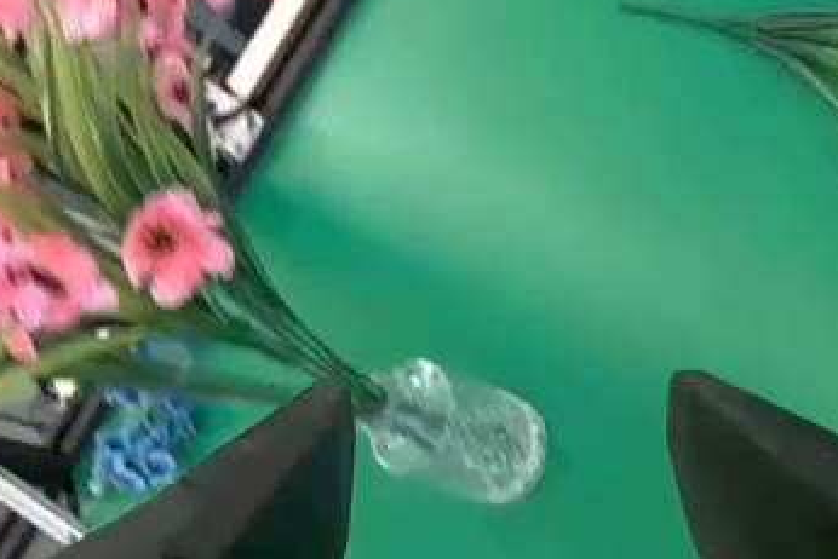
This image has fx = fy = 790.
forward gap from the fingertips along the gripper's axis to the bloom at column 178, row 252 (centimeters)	11.0
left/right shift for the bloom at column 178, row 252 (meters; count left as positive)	+0.079
